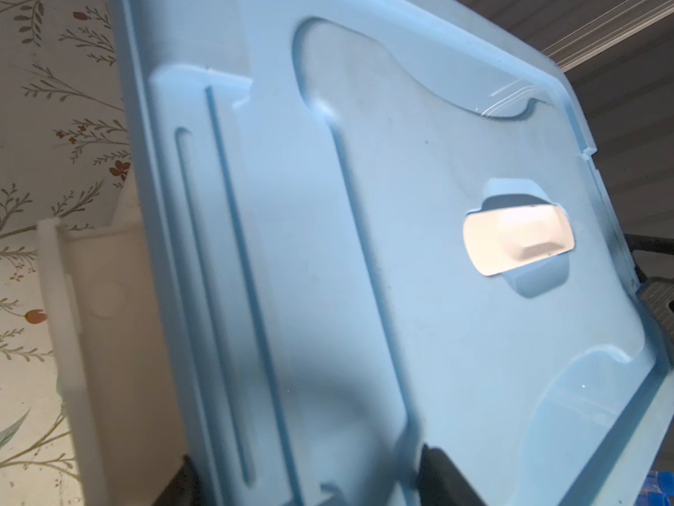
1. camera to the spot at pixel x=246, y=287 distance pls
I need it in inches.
3.4 in.
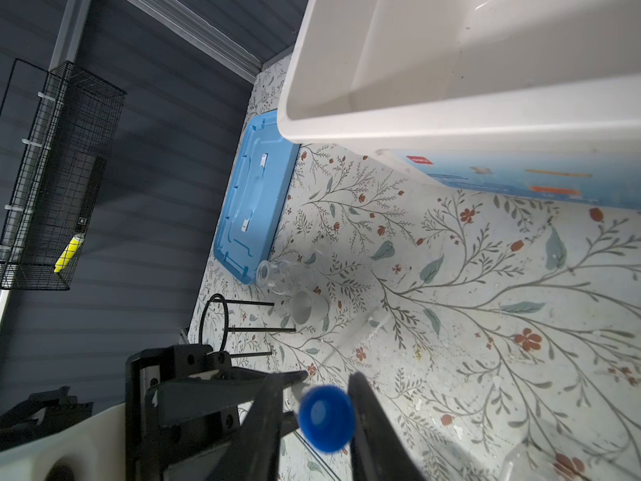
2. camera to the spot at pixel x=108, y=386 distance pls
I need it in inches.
26.8 in.
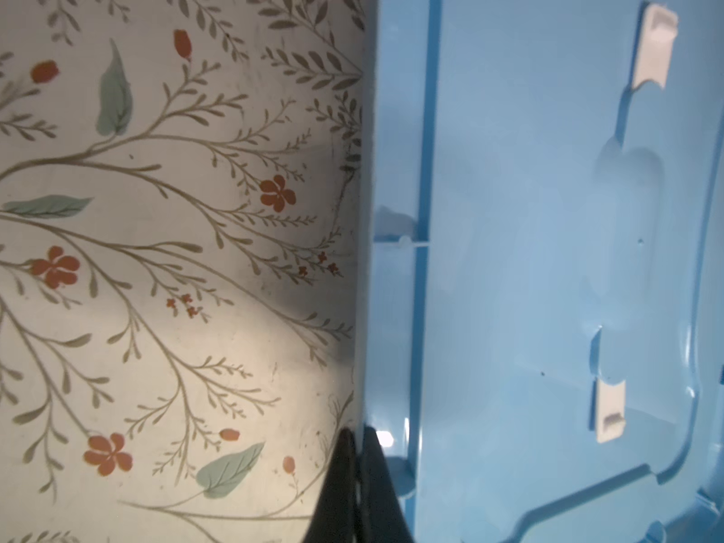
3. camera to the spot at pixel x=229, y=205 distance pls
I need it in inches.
5.0 in.
